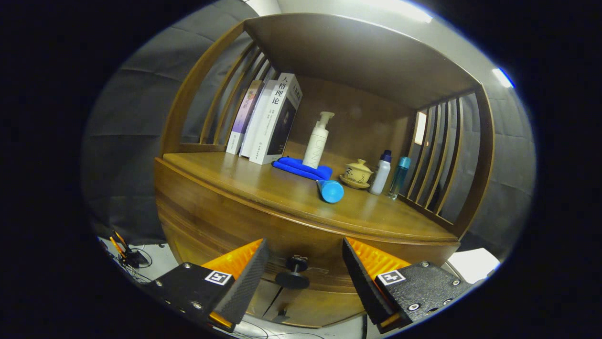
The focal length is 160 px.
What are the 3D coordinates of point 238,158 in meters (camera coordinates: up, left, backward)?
(0.032, 0.149, -0.350)

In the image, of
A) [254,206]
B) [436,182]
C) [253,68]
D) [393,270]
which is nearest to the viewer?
[393,270]

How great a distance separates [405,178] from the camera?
0.428 m

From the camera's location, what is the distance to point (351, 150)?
1.619 feet

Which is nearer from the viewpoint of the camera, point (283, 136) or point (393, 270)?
point (393, 270)

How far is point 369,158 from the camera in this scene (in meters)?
0.490

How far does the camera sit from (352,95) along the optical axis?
465 mm

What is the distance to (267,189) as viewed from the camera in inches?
8.01

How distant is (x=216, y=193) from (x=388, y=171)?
1.288 ft

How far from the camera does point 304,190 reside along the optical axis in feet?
0.804

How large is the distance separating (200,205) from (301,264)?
0.473ft

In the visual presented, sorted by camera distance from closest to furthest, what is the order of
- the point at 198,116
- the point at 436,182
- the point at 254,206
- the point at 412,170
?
the point at 254,206
the point at 436,182
the point at 412,170
the point at 198,116

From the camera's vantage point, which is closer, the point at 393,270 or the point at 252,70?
the point at 393,270

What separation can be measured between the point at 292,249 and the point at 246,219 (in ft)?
0.206

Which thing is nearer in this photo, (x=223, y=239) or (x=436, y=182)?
(x=223, y=239)

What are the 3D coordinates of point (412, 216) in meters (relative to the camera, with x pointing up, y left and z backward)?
(-0.103, -0.216, -0.234)

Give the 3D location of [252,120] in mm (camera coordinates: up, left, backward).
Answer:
(136, 118, -348)

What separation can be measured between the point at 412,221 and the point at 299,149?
1.323ft

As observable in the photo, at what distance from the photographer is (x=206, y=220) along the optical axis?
16.1cm

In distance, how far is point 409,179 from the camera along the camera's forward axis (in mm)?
418

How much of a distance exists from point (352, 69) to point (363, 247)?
1.555 ft

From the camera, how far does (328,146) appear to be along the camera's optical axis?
500 mm

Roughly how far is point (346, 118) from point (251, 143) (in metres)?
0.321
